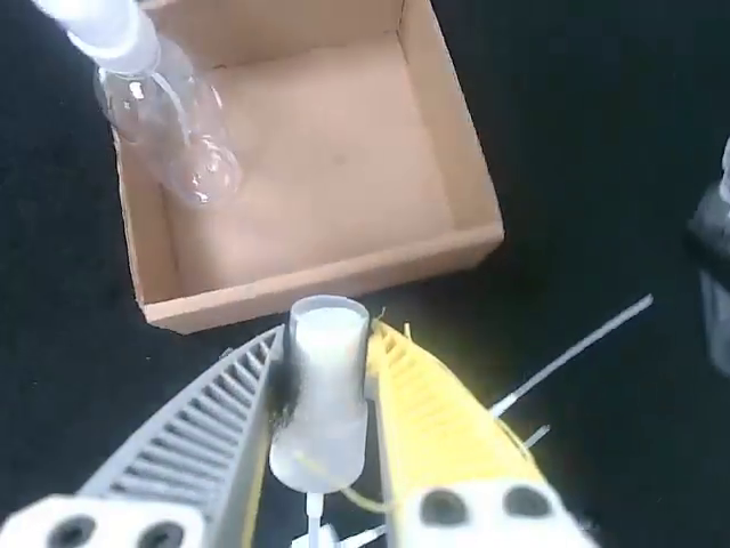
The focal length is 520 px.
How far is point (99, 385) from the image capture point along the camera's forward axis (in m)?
0.27

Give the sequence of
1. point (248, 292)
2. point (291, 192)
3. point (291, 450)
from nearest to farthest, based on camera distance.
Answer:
point (291, 450)
point (248, 292)
point (291, 192)

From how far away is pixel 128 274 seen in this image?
0.955 feet

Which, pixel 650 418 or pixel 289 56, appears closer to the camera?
pixel 650 418

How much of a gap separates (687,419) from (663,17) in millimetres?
249

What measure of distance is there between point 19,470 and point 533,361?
0.874ft

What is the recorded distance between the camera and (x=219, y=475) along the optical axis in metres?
0.09

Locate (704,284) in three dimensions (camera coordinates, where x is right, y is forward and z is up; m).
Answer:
(0.190, 0.281, -0.009)

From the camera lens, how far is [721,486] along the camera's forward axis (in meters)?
0.25

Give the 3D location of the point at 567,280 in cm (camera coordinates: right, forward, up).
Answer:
(11.6, 28.0, -0.7)

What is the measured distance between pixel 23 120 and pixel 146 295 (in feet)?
0.56

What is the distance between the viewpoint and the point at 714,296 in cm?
27.9

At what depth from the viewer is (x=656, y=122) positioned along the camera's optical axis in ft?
1.01

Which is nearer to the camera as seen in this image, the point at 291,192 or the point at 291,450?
the point at 291,450

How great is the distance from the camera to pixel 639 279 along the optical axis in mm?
281

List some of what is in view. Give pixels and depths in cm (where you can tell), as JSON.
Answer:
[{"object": "cardboard box", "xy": [342, 281], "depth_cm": 25.2}, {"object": "capped bottle", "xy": [164, 119]}]

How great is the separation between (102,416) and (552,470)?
0.744ft

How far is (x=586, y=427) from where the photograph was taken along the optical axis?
259 mm
